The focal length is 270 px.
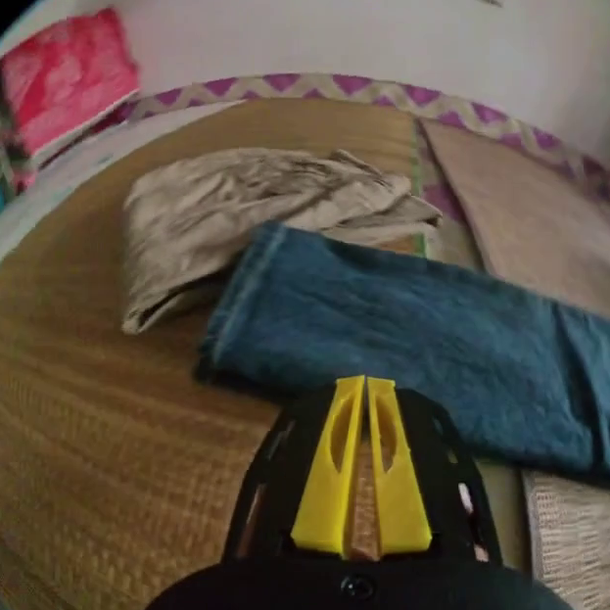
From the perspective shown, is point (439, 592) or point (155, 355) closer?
point (439, 592)

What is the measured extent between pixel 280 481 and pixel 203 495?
0.146 m

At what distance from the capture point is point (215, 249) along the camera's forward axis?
0.284 m

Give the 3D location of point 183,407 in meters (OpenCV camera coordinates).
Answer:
(-0.106, 0.079, 0.215)

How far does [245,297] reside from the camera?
25.5 cm

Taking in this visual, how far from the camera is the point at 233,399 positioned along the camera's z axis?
0.218 m

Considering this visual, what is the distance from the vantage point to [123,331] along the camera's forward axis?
0.275 metres

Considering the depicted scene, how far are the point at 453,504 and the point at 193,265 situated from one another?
10.81 inches

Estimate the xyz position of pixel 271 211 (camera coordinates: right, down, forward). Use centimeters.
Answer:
(-4.2, -11.2, 33.4)

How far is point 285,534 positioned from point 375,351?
0.194 m

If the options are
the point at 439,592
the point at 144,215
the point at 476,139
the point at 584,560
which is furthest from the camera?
the point at 476,139

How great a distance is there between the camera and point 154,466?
0.595 ft

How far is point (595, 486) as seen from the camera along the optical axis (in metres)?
0.131

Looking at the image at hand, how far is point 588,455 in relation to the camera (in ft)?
0.481

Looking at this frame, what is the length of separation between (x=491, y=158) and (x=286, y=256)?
1.081m

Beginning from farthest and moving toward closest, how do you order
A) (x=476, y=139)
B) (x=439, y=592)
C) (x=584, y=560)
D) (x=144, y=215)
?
(x=476, y=139)
(x=144, y=215)
(x=584, y=560)
(x=439, y=592)

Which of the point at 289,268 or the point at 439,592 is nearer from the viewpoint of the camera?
the point at 439,592

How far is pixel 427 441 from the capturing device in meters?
0.074

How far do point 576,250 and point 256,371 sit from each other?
731 millimetres

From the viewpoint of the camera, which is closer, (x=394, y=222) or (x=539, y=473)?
(x=539, y=473)

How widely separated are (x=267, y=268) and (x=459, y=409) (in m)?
0.222

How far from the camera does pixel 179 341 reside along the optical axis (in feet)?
0.861

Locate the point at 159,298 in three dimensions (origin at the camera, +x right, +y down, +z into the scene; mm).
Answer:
(-143, -13, 260)
